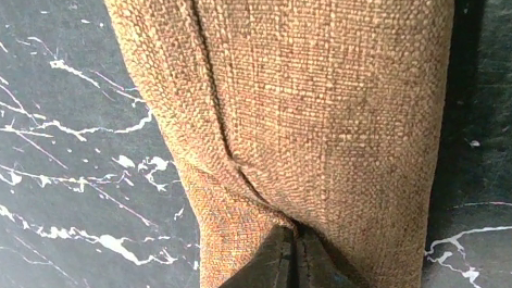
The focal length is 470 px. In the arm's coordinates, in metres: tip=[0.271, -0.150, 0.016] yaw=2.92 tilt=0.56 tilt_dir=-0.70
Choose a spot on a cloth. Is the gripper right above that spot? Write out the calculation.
Cloth: pixel (281, 9)
Going straight down, the gripper lands at: (306, 219)
Offset right in the picture ≈ 0.005 m (measured parallel to the ground, though from here the point appears left of the landing spot)
Offset up in the picture ≈ 0.073 m
Picture right, in the arm's axes = (cos(yaw), sin(yaw)) = (cos(2.92), sin(2.92)) = (-0.976, 0.220)
Picture up, in the arm's axes = (-sin(yaw), cos(yaw)) = (-0.220, -0.976)
Move = offset right × picture right + offset up × picture up = 0.005 × (-0.976, 0.220) + 0.073 × (-0.220, -0.976) = (-0.021, -0.070) m
Goal = tip + move = (0.271, -0.150) + (-0.021, -0.070) = (0.250, -0.220) m
Length of the move = √((-0.021)² + (-0.070)²) = 0.073 m
Lined up (within 0.02 m)? 0.073 ≥ 0.02, so no
